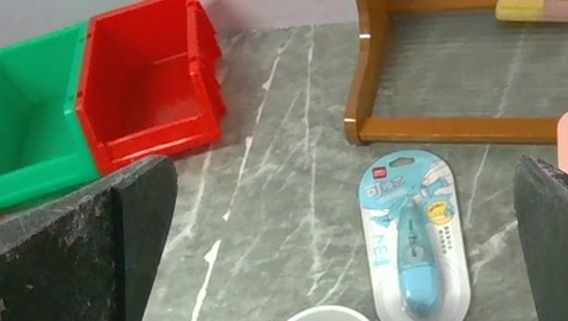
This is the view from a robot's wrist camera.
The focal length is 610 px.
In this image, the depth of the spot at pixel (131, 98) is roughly 26.8 inches.
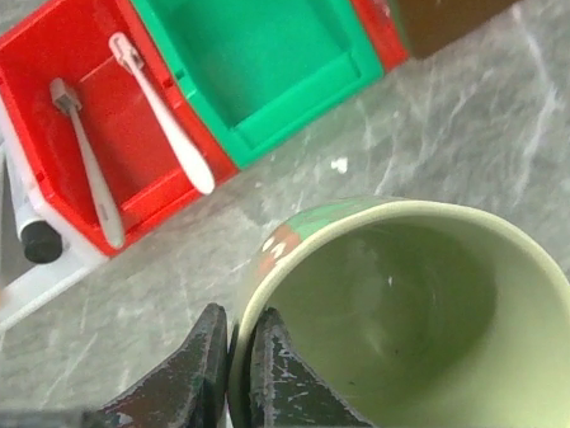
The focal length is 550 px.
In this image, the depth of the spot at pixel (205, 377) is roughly 3.5 inches.
